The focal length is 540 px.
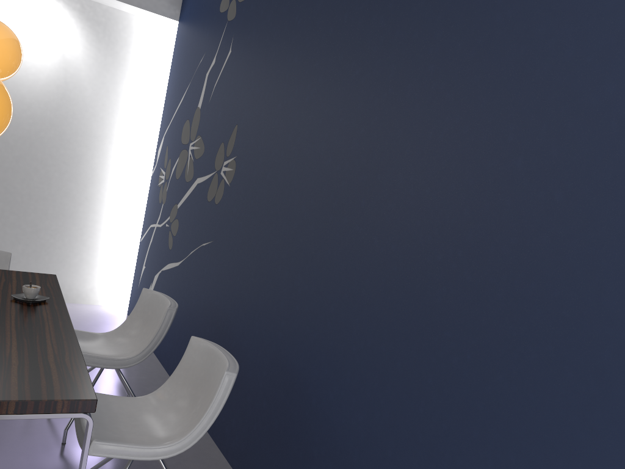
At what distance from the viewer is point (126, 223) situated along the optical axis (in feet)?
20.0

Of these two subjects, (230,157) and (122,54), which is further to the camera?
(122,54)

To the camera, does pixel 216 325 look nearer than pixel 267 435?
No

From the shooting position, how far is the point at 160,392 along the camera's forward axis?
2624 millimetres

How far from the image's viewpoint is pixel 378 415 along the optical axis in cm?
204

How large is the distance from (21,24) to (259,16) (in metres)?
3.05

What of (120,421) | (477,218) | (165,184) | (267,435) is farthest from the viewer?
(165,184)

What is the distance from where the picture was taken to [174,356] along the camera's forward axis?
4.27 metres

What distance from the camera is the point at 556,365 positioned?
144 centimetres

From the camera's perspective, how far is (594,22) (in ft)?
4.87

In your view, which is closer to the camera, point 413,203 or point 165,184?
point 413,203

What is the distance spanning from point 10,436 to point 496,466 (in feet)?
8.63

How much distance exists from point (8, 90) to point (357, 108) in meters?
4.42

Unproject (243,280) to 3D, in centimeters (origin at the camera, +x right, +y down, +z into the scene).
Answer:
(-42, 28, 331)

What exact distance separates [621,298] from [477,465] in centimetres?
66

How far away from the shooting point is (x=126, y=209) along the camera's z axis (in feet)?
19.9

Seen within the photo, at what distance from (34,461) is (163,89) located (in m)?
4.34

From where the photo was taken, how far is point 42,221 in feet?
18.6

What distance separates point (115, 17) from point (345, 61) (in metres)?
4.11

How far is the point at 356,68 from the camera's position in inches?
99.4

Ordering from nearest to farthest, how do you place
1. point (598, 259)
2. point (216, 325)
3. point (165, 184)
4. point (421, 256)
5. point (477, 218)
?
point (598, 259) < point (477, 218) < point (421, 256) < point (216, 325) < point (165, 184)

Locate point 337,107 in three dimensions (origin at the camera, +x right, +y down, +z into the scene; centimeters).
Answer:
(12, -62, 262)

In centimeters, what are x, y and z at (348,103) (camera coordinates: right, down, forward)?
(17, -61, 254)
